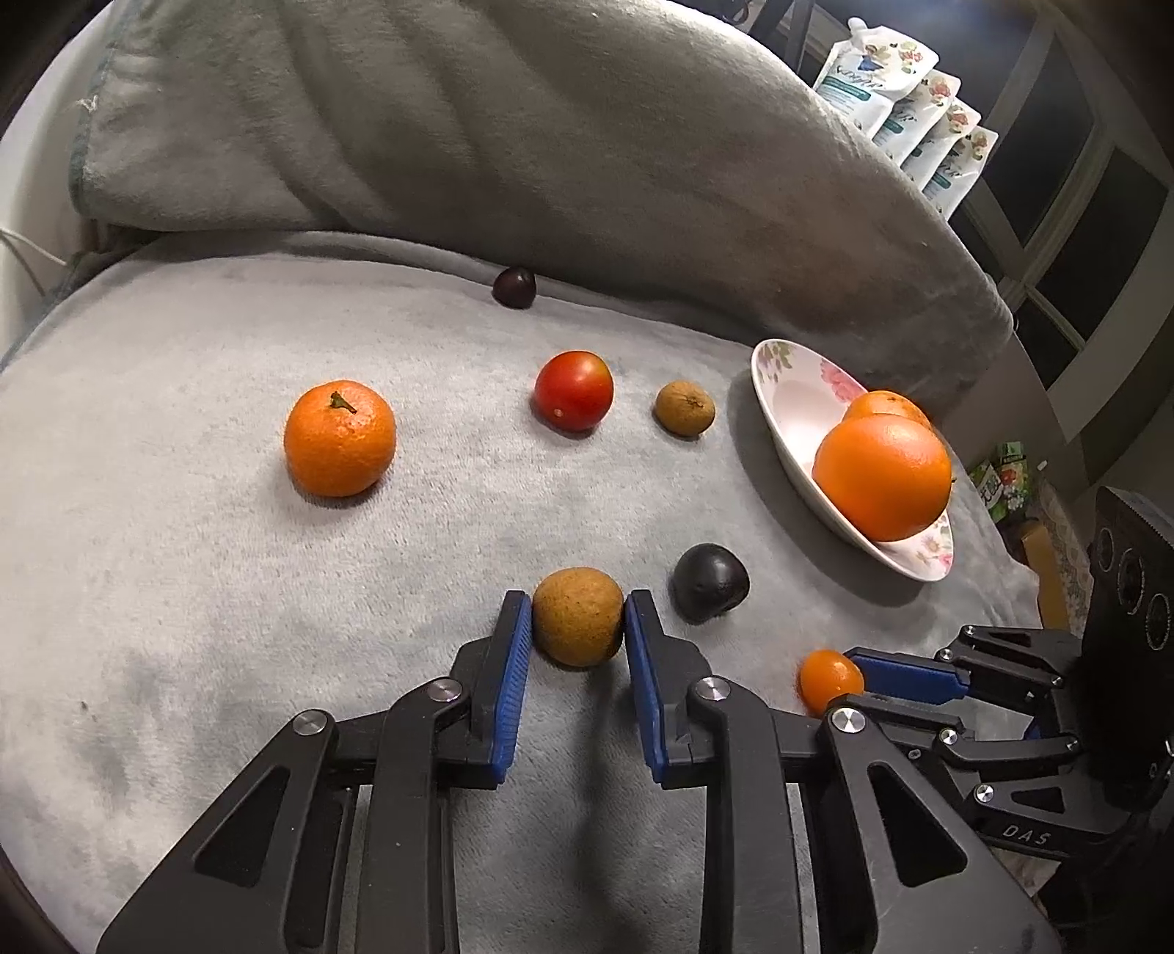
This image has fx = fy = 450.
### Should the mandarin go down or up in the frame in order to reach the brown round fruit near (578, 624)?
down

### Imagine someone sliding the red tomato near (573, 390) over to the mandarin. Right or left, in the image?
left

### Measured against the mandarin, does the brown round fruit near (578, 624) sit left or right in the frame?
right

